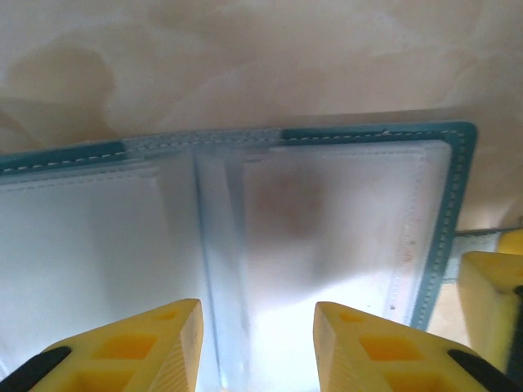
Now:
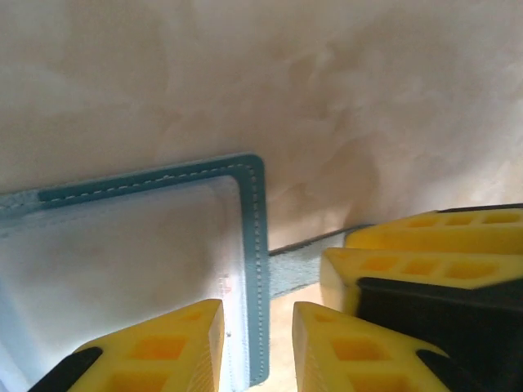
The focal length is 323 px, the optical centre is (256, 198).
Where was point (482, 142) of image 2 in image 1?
out of view
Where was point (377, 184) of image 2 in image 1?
out of view
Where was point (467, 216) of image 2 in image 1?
out of view
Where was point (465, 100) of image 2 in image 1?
out of view
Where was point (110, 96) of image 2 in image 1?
[424, 40]
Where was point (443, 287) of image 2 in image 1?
out of view
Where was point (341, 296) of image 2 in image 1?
moved
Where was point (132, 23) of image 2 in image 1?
out of view
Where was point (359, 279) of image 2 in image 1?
on the gripper
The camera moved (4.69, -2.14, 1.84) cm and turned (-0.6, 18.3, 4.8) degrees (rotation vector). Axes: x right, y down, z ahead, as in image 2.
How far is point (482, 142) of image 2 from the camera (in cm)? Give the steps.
In image 1: out of view, so can't triangulate
Estimated depth ≈ 14.5 cm
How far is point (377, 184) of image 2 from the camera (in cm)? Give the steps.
In image 1: out of view, so can't triangulate
Estimated depth ≈ 12.7 cm
